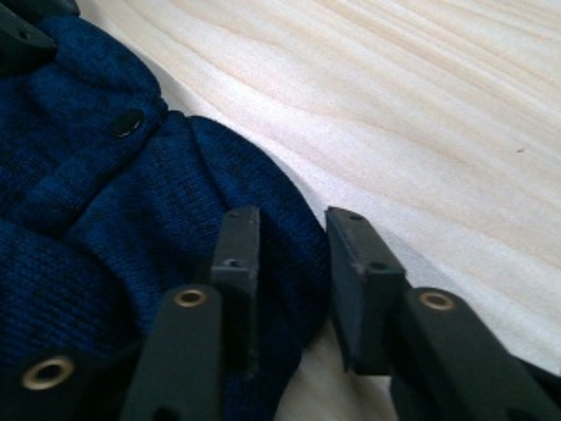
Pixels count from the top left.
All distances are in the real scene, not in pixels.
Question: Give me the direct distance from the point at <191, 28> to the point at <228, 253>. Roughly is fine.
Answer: 0.12 m

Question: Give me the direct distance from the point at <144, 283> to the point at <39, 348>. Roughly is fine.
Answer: 0.02 m

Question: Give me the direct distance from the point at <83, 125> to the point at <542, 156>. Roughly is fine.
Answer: 0.14 m

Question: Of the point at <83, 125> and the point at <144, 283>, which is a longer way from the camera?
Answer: the point at <83, 125>

